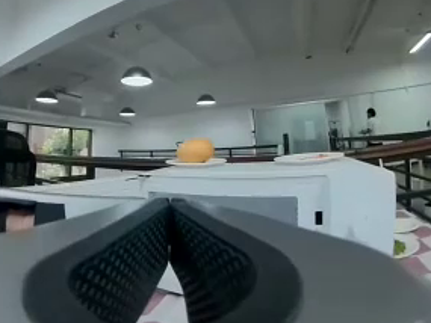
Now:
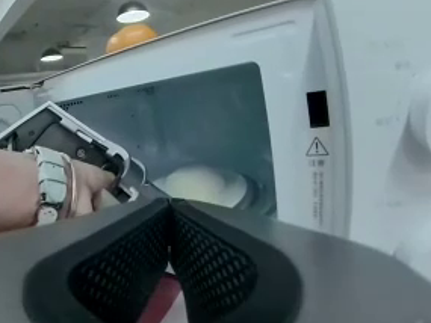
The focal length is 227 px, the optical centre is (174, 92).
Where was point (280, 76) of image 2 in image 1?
[305, 204]
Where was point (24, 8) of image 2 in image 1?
[42, 53]
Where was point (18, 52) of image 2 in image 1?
[16, 85]
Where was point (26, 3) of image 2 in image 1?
[45, 50]
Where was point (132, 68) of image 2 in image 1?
[230, 187]
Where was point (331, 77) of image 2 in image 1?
[324, 208]
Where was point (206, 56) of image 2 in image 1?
[274, 191]
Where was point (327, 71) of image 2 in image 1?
[323, 205]
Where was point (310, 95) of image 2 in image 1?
[315, 212]
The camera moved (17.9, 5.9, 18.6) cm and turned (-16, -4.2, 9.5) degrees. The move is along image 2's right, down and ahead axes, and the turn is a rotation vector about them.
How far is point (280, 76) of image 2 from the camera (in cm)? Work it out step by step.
Match in image 1: (305, 204)
Lens distortion: too large to triangulate
Depth by eye: about 13.5 cm
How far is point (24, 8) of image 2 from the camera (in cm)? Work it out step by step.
Match in image 1: (42, 53)
Lens distortion: too large to triangulate
Depth by eye: about 220.7 cm
